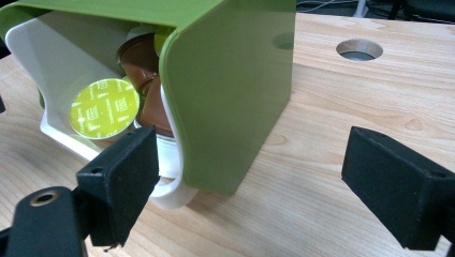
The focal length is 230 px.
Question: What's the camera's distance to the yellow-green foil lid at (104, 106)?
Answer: 0.174 m

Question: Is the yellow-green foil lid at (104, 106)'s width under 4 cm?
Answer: no

